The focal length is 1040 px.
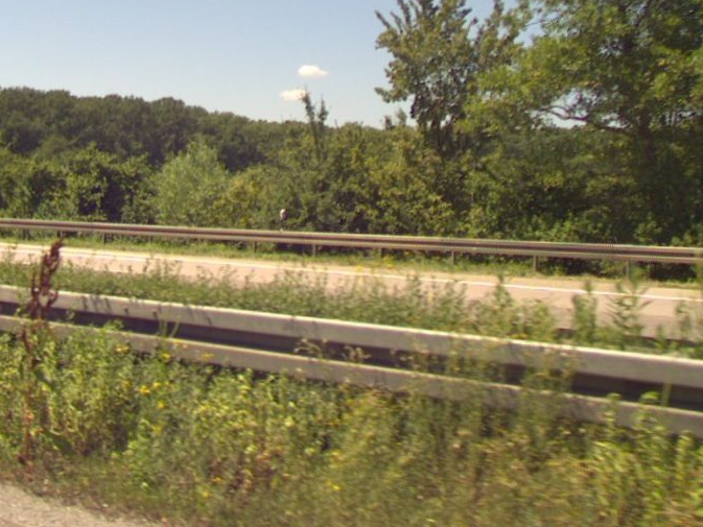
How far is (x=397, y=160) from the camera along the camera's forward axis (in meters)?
29.6

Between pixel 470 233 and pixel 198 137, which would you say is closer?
pixel 470 233

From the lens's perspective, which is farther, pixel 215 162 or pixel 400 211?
pixel 215 162

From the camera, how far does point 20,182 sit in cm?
3809

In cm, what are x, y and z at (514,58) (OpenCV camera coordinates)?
(460, -585, 3174)

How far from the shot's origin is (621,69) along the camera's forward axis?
24.6 metres

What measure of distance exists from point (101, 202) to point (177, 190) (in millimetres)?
3209

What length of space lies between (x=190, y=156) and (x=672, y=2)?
635 inches

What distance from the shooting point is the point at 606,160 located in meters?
32.0

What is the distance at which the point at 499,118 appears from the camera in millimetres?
27519

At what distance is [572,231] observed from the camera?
25882 mm

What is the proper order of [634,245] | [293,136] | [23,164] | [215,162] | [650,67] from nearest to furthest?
[634,245] < [650,67] < [293,136] < [215,162] < [23,164]

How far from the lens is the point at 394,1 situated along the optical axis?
106ft

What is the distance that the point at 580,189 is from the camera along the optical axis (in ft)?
88.4

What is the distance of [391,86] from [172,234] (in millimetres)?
8269

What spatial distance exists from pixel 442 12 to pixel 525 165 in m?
7.52

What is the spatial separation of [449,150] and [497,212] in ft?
17.8

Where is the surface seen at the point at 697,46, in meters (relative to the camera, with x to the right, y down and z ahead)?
(7.29, -4.63, 24.38)

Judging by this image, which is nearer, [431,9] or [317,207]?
[317,207]

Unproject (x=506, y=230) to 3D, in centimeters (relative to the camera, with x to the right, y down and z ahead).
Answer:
(371, -87, 2748)

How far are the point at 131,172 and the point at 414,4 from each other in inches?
456

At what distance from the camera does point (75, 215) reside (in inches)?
1427

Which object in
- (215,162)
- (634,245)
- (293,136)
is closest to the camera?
(634,245)
